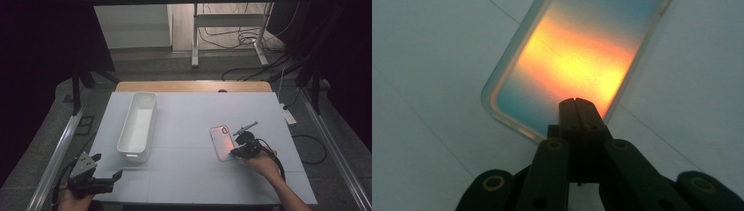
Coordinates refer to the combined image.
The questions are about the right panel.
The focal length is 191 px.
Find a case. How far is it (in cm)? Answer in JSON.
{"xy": [569, 61], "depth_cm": 12.1}
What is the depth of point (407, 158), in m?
0.127
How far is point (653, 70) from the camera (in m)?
0.113
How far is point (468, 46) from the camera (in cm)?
13.3
